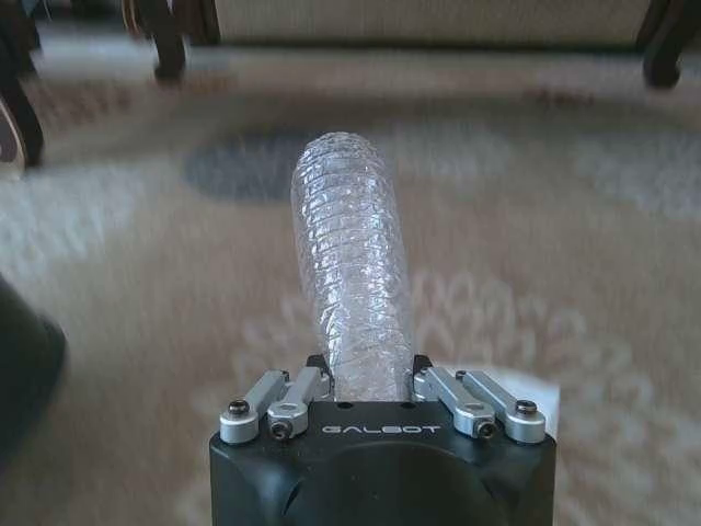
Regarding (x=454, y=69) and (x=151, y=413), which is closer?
(x=151, y=413)

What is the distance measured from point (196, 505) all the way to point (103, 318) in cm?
25.9

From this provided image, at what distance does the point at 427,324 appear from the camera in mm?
472

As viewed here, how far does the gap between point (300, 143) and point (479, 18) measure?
3.713 feet

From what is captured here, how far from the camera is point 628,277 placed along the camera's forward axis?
0.54m

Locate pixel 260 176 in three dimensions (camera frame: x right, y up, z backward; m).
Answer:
(-0.155, 0.161, -0.780)

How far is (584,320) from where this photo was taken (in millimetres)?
477

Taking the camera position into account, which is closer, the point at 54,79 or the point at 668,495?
the point at 668,495

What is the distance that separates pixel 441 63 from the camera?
155.1 cm

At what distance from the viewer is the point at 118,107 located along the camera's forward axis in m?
1.11

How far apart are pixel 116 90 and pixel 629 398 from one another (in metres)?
1.42

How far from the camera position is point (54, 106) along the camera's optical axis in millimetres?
1115

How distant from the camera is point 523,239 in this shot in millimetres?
611

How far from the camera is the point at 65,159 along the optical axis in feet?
2.77

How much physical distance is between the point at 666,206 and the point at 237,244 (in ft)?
2.24

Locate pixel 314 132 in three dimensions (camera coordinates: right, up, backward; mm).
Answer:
(-68, 301, -966)

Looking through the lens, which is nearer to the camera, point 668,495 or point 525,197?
point 668,495

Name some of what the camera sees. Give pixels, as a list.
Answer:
- crumpled clear plastic tube [351, 264]
